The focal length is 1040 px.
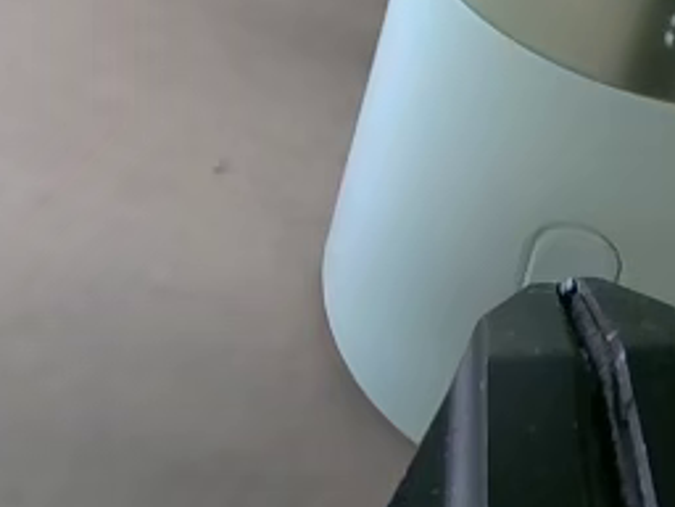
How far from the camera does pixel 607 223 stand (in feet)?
0.36

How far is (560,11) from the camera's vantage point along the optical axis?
0.335 feet

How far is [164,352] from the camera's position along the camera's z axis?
15.1cm

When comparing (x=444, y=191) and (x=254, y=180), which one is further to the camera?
(x=254, y=180)

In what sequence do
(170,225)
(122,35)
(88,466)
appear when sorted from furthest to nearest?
(122,35)
(170,225)
(88,466)

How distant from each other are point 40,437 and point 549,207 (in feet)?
0.24

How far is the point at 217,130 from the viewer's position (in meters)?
0.18

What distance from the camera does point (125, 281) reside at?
0.16 m

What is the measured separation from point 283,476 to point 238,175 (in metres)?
0.06

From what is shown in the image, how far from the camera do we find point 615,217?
0.354 feet

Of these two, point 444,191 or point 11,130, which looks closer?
point 444,191

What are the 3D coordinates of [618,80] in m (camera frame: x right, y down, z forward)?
(0.028, -0.018, 0.102)

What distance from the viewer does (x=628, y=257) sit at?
109 mm

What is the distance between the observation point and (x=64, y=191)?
17.5cm

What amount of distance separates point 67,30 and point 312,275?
0.260 feet

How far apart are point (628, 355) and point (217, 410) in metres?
0.08

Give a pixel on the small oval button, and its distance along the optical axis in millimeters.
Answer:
(573,254), 111 millimeters

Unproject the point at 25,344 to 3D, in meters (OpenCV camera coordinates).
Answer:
(-0.043, 0.013, 0.153)
